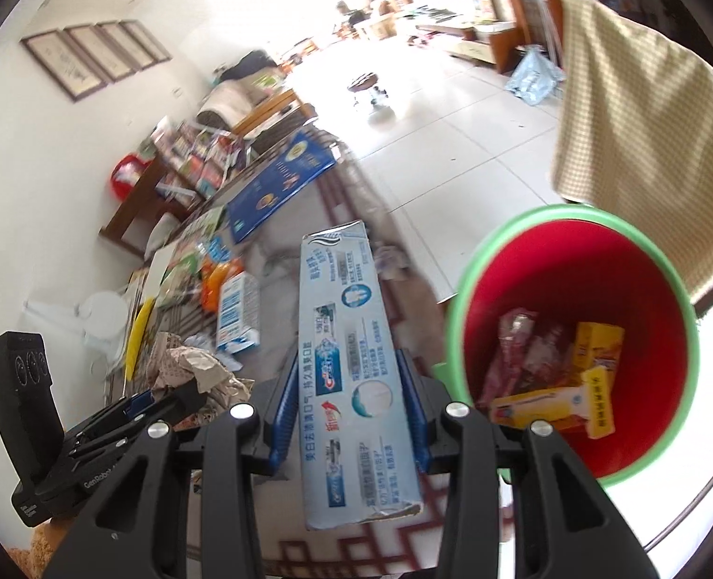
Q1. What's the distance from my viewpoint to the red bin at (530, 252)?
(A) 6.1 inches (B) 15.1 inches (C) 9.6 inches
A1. (C)

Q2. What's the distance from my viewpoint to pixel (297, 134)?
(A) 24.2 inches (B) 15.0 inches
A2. (A)

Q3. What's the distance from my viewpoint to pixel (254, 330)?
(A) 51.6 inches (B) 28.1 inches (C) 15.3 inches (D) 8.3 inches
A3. (C)

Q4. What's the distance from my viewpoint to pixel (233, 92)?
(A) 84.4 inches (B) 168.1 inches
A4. (A)

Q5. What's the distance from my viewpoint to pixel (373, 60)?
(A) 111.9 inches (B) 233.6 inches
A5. (A)

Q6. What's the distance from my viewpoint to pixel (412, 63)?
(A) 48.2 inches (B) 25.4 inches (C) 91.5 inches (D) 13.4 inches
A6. (C)

